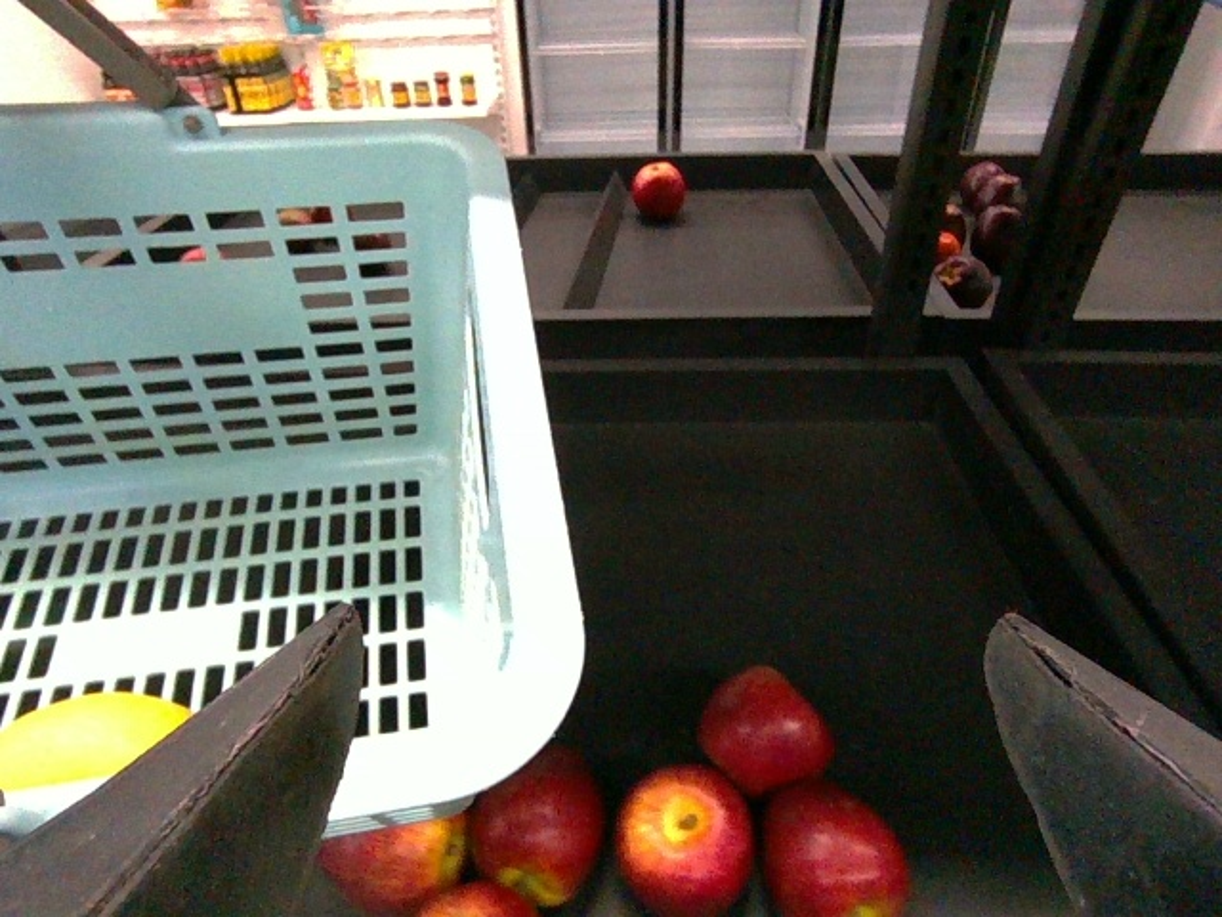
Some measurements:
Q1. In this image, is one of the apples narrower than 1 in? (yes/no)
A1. no

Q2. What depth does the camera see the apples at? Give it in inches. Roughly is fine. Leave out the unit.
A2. 17

